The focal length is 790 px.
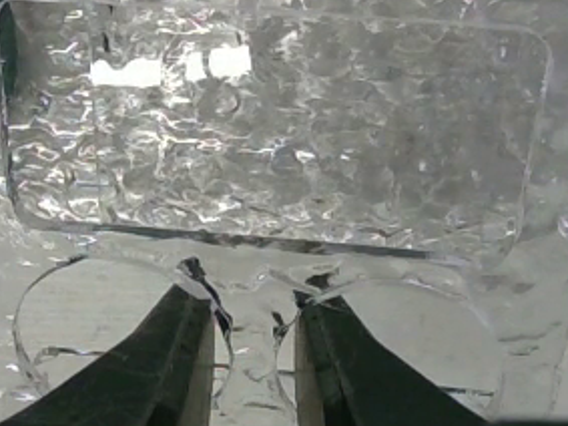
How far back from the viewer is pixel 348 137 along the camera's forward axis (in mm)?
114

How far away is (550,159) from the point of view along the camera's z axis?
0.367 feet

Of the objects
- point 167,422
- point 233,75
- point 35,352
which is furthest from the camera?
point 35,352

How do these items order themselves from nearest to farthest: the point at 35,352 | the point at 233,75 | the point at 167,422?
the point at 167,422
the point at 233,75
the point at 35,352

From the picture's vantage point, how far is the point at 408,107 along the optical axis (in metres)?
0.110

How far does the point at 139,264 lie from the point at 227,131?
0.028 metres

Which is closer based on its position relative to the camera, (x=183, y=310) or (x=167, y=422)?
(x=167, y=422)

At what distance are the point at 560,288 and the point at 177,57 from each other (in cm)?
6.8

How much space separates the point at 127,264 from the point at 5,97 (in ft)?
0.105

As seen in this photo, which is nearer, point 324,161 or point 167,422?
point 167,422

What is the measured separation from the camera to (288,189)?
118 mm

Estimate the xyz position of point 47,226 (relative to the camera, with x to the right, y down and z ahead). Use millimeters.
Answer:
(-37, 2, 123)

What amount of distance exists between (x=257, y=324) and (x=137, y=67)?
0.048 m

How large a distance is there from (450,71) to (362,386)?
0.044m

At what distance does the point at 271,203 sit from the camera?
119mm

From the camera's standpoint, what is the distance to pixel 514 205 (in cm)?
11.6

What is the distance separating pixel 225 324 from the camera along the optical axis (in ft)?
0.438

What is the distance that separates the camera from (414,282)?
124mm

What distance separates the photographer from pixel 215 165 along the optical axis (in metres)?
0.117

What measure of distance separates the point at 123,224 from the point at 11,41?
0.105 ft

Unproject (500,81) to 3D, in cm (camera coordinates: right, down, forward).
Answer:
(2.9, -1.8, 10.7)

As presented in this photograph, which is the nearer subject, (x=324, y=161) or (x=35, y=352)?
(x=324, y=161)

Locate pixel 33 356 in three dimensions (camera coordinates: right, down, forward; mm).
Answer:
(-44, 25, 138)
